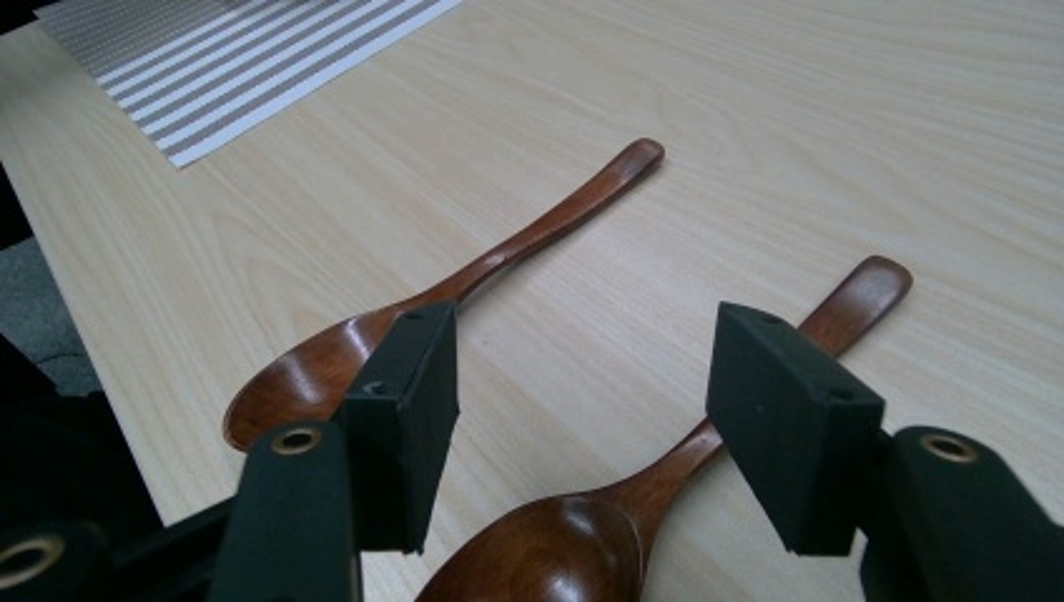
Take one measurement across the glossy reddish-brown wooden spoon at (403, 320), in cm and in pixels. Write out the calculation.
Real size ≈ 18.3 cm
Edges: (226, 439), (660, 149)
Size in the image = √((660 - 226)² + (439 - 149)²) = 522 px
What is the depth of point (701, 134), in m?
0.231
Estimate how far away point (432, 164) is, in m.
0.247
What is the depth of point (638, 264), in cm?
19.5
